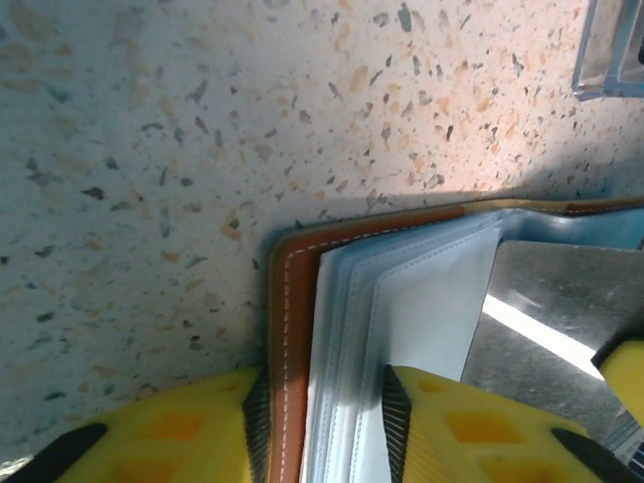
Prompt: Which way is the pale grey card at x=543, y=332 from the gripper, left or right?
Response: The answer is right.

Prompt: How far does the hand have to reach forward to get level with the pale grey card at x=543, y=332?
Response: 1.2 inches.

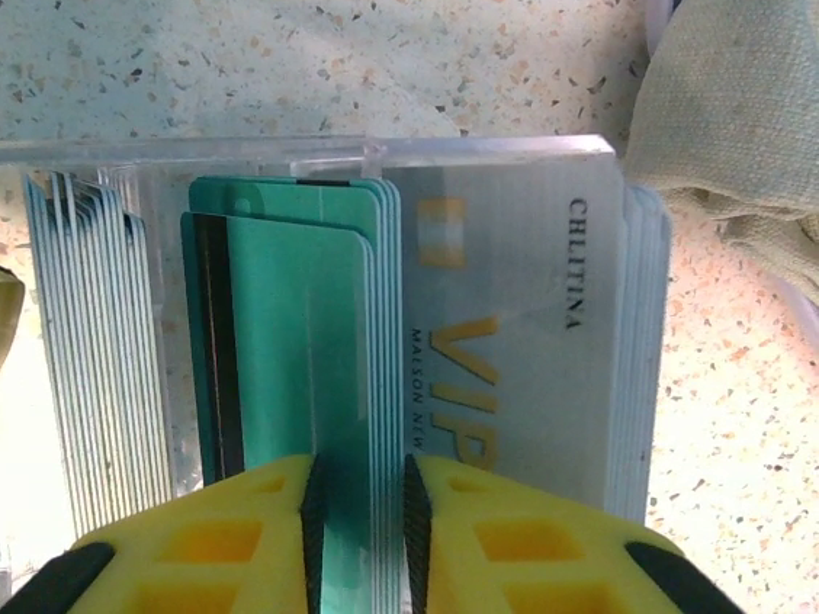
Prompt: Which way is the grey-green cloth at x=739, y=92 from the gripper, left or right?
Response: The answer is right.

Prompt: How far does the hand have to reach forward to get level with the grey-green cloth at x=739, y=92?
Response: 1.7 inches.

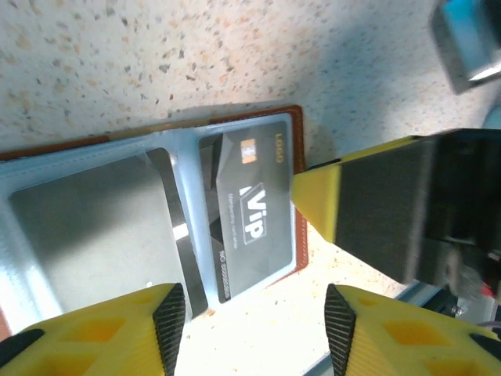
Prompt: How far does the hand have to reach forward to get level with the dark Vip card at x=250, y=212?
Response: 2.6 inches.

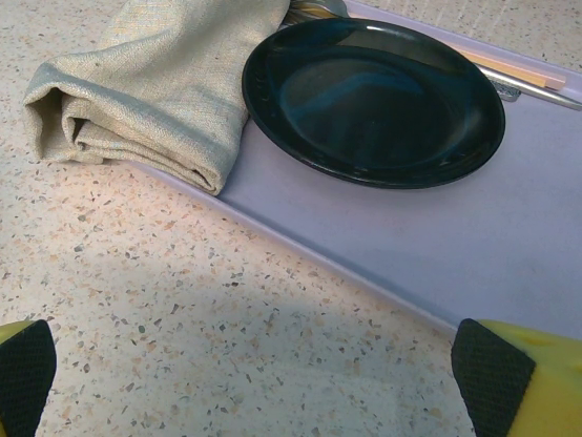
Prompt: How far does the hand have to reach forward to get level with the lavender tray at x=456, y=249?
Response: 3.7 inches.

